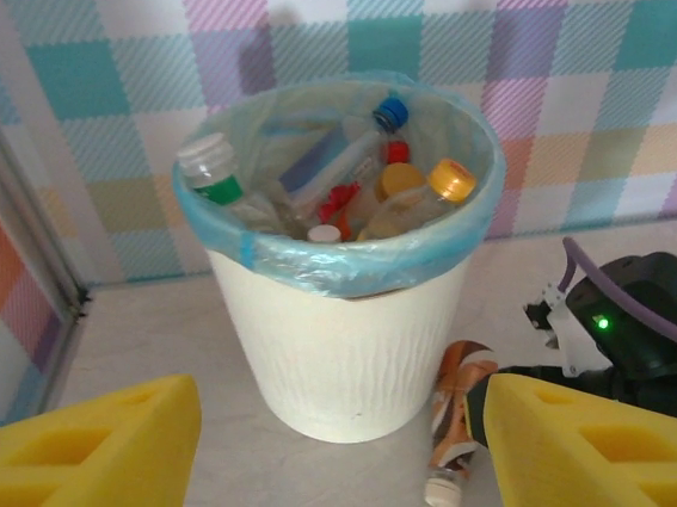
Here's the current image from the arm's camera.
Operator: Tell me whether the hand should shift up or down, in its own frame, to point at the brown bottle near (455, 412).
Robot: You'd move down.
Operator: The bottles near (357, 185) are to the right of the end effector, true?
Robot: yep
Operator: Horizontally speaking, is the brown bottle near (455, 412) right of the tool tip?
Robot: yep
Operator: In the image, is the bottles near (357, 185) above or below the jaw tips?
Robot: In the image, the bottles near (357, 185) is above the jaw tips.
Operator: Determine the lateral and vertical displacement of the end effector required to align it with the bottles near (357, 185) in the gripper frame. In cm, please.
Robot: It's 1.8 cm right and 8.8 cm down in the gripper's frame.
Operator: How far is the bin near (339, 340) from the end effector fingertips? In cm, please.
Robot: 27.4 cm away.
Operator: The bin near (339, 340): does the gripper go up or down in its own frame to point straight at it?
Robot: To aim directly at the bin near (339, 340), the end effector must shift, in its own frame, down.
